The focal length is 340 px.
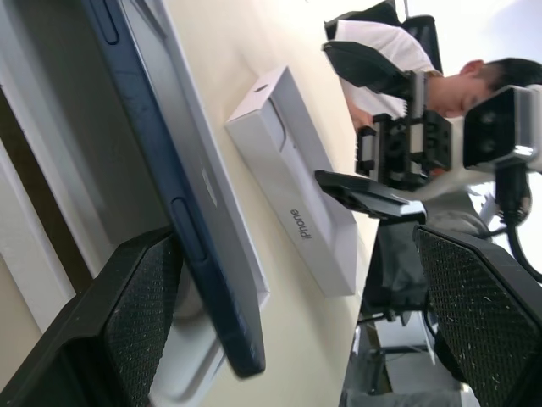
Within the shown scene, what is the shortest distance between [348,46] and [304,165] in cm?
16.3

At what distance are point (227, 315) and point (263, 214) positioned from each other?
0.563ft

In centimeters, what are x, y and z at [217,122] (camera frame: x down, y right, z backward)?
(-5.9, -3.8, -23.6)

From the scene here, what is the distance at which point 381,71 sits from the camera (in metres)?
0.214

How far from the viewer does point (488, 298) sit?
0.067 m

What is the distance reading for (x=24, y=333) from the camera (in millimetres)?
91

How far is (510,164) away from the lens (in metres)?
0.191

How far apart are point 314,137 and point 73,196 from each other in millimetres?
288

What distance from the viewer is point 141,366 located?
2.63 inches

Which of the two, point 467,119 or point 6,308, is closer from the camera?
point 6,308

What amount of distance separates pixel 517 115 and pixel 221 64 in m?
0.202

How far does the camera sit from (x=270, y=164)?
25.6 cm

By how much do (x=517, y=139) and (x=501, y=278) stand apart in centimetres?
15.5

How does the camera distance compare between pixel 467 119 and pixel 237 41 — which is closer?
pixel 467 119

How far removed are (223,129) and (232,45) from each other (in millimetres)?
94

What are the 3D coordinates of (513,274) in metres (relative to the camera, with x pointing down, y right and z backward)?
(0.014, 0.048, -0.065)

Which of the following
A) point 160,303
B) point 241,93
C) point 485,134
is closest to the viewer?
point 160,303

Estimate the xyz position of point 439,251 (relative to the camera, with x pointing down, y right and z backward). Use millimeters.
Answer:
(12, 45, -89)

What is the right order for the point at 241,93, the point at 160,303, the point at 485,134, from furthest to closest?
1. the point at 241,93
2. the point at 485,134
3. the point at 160,303

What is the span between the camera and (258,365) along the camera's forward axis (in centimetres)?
9.3

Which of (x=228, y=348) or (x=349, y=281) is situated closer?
(x=228, y=348)

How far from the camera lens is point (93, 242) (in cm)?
9.6

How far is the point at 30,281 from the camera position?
0.089 meters
